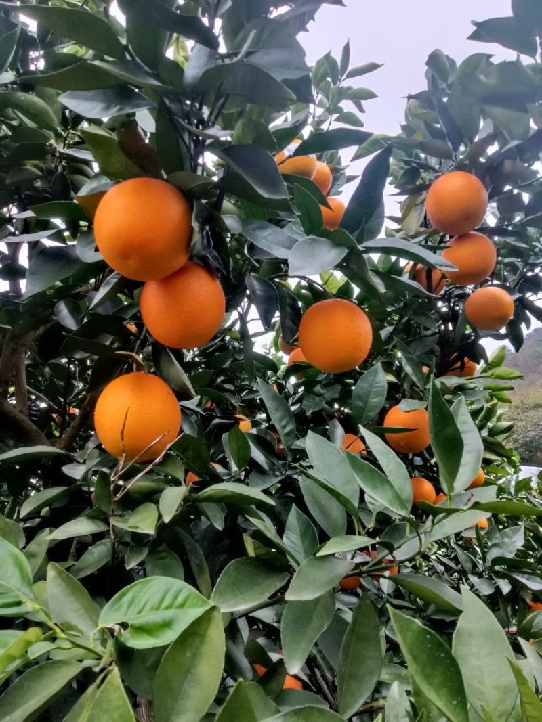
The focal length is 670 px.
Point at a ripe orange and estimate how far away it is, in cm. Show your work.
Position in the image: (143, 229)
Edge pixels: (131, 178), (156, 279)
Apparent size = sqrt((156 - 131)^2 + (279 - 178)^2) = 104 px
Physical size ≈ 8.5 cm
Depth = focal length * physical size / apparent size = 670 * 8.5 / 104 = 54.8 cm
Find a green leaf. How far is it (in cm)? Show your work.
Position in the image: (153, 610)
Edge pixels: (99, 622), (206, 600)
Apparent size = sqrt((206 - 99)^2 + (622 - 600)^2) = 109 px
Physical size ≈ 6.9 cm
Depth = focal length * physical size / apparent size = 670 * 6.9 / 109 = 42.4 cm
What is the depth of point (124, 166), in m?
0.555
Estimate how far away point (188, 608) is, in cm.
42.0
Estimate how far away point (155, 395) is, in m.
0.604
